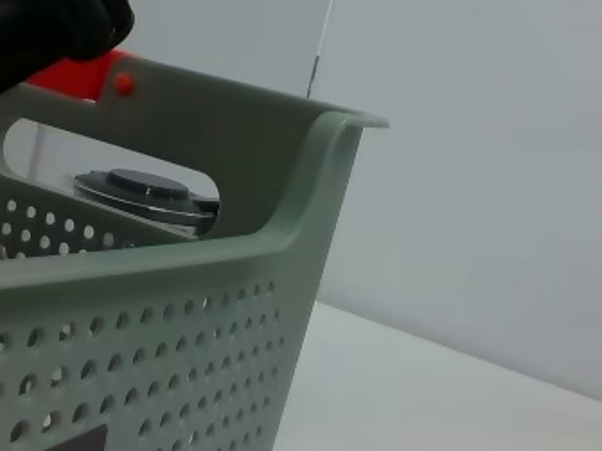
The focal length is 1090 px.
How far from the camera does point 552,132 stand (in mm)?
919

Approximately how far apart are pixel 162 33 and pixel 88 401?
29.02 inches

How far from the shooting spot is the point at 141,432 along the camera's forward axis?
276 mm

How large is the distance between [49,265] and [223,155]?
8.25 inches

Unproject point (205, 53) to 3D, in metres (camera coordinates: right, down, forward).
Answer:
(-0.081, -0.148, 0.929)

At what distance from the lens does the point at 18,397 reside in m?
0.221

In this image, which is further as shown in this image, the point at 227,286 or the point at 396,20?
the point at 396,20

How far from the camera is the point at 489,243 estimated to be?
36.93 inches

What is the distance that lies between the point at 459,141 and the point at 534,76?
0.081m

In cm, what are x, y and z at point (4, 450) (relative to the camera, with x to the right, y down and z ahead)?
(-6.1, 4.6, 22.1)

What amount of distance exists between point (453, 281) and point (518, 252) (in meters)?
0.060

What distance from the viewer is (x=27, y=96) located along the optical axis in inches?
17.81

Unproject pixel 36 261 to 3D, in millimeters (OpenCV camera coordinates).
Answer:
(-51, 7, 207)

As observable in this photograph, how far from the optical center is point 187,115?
421 mm

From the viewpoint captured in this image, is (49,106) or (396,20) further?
(396,20)

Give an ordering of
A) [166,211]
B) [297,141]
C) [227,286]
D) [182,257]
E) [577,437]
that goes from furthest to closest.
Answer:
[577,437] > [166,211] > [297,141] > [227,286] > [182,257]

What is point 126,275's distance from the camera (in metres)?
0.232

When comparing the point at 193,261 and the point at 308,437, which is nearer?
the point at 193,261

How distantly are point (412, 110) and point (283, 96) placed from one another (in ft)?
1.893

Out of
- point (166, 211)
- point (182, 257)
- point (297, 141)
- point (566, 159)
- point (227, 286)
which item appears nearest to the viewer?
point (182, 257)

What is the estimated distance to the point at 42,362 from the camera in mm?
224

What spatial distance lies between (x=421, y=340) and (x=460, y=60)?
0.241m

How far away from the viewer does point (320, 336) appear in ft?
2.821
